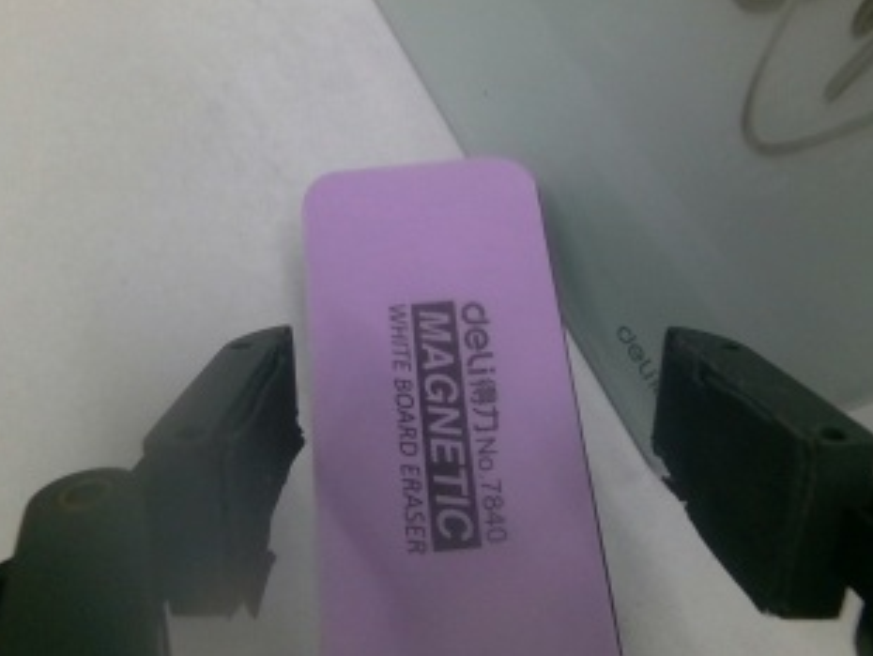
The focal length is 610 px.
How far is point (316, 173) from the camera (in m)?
0.163
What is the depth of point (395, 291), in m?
0.121
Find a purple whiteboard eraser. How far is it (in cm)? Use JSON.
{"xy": [466, 581], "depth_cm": 10.4}
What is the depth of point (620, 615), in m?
0.130
